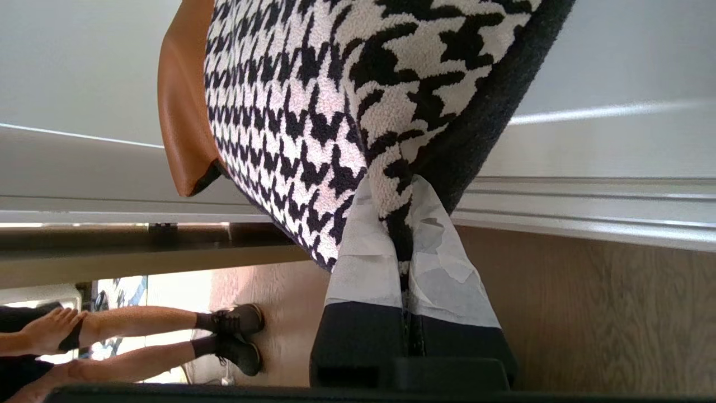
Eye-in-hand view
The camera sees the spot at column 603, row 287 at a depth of 65.2 centimetres.
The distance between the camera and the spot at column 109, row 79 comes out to 52.2 centimetres.
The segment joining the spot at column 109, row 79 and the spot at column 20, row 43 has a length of 9.4 centimetres.
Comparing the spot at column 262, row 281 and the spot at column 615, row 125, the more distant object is the spot at column 262, row 281.
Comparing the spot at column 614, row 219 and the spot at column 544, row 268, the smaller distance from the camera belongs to the spot at column 614, row 219.
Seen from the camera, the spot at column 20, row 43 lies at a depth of 45.2 centimetres.
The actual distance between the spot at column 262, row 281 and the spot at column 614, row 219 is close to 121.3 centimetres.
